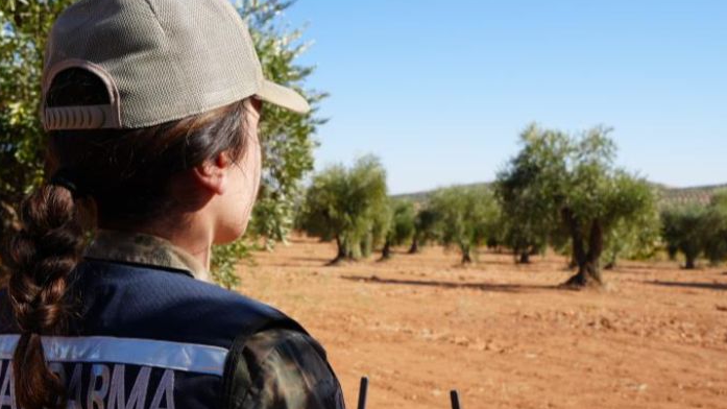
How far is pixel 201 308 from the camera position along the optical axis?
42.6 inches

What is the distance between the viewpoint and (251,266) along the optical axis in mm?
6116

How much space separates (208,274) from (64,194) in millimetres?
287

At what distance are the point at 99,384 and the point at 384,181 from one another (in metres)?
40.9

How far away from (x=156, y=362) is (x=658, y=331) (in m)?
15.7

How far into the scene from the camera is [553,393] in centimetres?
911

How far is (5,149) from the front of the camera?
5424 mm

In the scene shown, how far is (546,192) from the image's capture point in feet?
90.0

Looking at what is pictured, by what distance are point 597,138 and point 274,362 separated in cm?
2839

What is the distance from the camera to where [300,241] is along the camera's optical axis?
77.5 m

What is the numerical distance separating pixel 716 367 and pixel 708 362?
45 centimetres

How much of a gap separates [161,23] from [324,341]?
11.8 meters

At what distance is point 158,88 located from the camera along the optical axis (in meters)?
1.22

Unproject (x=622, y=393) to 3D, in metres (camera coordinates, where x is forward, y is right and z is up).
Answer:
(9.10, 3.56, -2.61)

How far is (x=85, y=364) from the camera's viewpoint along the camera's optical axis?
1129 mm

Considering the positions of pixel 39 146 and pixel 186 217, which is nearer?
pixel 186 217

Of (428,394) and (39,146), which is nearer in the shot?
(39,146)

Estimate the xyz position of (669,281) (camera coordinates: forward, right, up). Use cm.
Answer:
(3320, 1531, -383)

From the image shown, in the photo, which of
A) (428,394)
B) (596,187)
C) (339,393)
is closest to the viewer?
(339,393)

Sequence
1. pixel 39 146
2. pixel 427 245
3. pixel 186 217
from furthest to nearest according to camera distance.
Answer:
pixel 427 245
pixel 39 146
pixel 186 217

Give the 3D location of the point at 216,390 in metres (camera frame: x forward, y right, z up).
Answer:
(1.01, -0.21, -0.27)

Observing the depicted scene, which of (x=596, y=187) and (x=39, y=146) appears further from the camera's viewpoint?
(x=596, y=187)

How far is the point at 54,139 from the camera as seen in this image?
1.36m
